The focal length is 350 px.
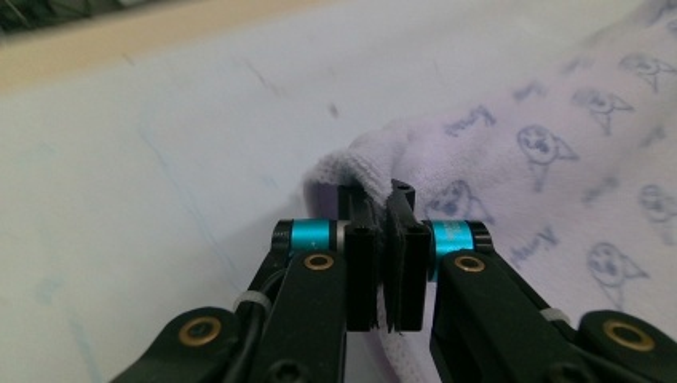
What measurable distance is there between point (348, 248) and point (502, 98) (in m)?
0.176

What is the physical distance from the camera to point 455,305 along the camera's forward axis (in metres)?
0.067

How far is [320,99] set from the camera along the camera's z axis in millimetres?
199

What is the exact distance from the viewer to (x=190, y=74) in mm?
198

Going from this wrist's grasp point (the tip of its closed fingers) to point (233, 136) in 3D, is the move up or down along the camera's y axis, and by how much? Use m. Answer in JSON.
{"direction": "up", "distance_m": 0.036}

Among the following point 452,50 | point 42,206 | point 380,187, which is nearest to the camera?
point 380,187

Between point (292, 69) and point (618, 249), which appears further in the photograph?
point (292, 69)

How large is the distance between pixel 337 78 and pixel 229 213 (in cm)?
10.7

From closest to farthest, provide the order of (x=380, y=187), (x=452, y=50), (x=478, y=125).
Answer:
(x=380, y=187) → (x=478, y=125) → (x=452, y=50)

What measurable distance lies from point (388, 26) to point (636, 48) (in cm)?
18.3

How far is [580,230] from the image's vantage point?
166mm

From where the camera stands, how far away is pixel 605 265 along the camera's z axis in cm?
15.8

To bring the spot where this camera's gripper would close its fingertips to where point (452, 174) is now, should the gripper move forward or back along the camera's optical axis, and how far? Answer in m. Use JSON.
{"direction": "forward", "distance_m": 0.055}

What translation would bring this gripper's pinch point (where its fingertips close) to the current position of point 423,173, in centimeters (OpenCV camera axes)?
(3.1, -1.6, 5.1)

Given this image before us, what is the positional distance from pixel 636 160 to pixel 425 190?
5.21 inches

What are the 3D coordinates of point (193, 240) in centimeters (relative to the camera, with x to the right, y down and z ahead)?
(-6.1, 2.0, 14.6)

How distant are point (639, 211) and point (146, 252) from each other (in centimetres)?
23.6

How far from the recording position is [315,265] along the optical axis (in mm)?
74

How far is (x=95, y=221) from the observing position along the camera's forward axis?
14.5 cm

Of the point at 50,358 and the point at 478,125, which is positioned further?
the point at 478,125

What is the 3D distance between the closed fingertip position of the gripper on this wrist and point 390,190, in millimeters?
12

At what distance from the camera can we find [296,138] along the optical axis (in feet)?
0.596

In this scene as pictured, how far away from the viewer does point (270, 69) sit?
20.8 centimetres

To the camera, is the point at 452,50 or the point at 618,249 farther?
the point at 452,50

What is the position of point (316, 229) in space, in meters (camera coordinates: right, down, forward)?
(-0.005, 0.009, 0.087)

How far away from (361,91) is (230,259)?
12.3cm

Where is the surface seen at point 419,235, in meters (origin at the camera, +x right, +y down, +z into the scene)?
(0.019, 0.010, 0.081)
